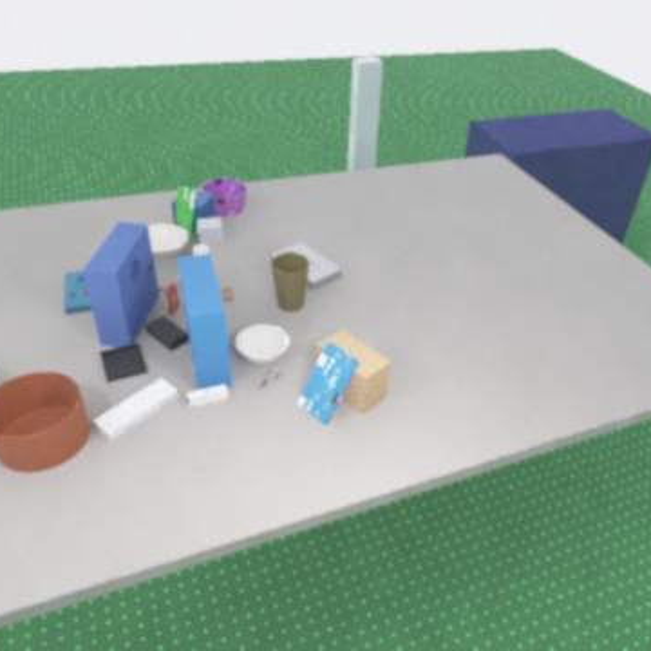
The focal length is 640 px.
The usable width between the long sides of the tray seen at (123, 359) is 0.063 m.
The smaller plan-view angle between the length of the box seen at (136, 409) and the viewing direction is 39 degrees.
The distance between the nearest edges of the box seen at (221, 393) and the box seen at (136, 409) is 0.024 m.
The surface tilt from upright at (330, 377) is 34 degrees.
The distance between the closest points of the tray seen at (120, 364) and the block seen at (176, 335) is 0.032 m.
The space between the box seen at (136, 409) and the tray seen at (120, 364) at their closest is 0.043 m.
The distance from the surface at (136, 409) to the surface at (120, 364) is 0.139 m.
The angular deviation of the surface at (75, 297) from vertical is 89 degrees.
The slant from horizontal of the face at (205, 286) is 0 degrees.
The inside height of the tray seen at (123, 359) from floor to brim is 0.009 m.
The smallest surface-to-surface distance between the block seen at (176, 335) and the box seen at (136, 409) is 0.088 m.
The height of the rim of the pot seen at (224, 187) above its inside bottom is 0.054 m.
